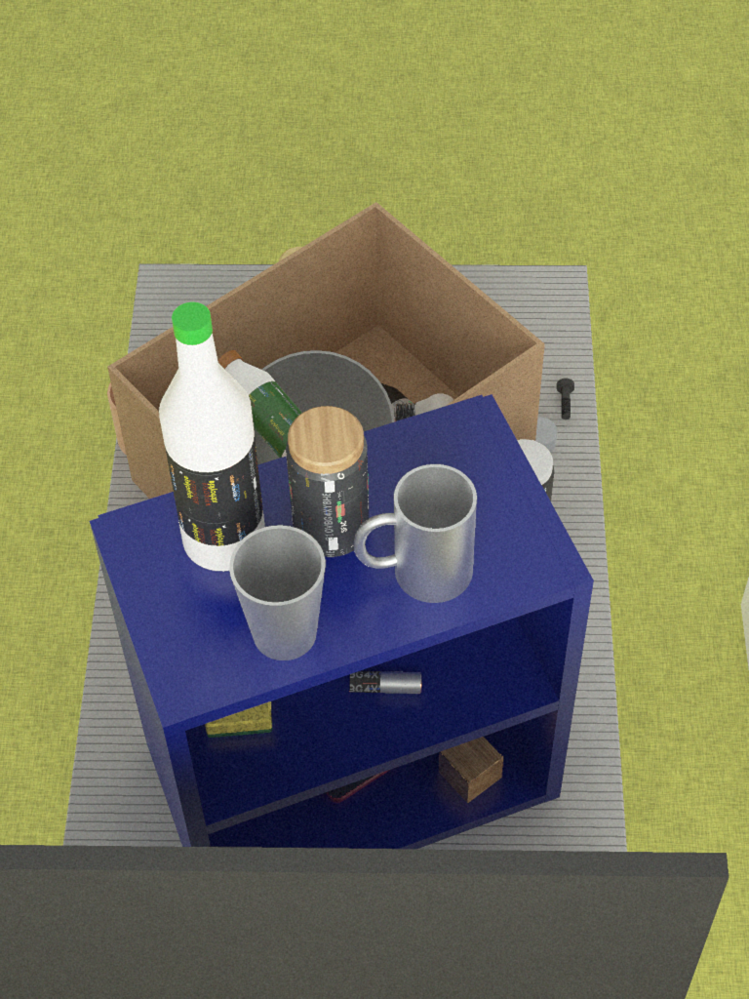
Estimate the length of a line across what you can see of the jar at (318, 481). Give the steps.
True size ≈ 6.8 cm
Endpoints: (289, 482), (368, 480)
Size in the image = √((368 - 289)² + (482 - 480)²) = 79 px
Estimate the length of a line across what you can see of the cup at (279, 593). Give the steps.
True size ≈ 6.9 cm
Endpoints: (237, 593), (321, 593)
Size in the image = 321 - 237 = 84 px
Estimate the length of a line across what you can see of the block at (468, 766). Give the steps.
True size ≈ 6.4 cm
Endpoints: (448, 782), (493, 747)
Size in the image = √((493 - 448)² + (782 - 747)²) = 57 px
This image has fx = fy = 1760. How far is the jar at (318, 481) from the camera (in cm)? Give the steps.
Depth = focal length × true size / size in the image = 1760 × 6.8 / 79 = 151.5 cm
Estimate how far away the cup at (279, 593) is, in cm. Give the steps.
Depth = focal length × true size / size in the image = 1760 × 6.9 / 84 = 144.6 cm
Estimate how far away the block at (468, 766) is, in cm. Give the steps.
Depth = focal length × true size / size in the image = 1760 × 6.4 / 57 = 197.6 cm
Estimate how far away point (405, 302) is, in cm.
222.9
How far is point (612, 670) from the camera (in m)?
2.020
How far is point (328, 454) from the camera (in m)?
1.485
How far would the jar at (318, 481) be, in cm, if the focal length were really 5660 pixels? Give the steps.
Depth = focal length × true size / size in the image = 5660 × 6.8 / 79 = 487.2 cm
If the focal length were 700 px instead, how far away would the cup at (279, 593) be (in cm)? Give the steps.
Depth = focal length × true size / size in the image = 700 × 6.9 / 84 = 57.5 cm
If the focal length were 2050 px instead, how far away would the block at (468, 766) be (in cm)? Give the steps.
Depth = focal length × true size / size in the image = 2050 × 6.4 / 57 = 230.2 cm
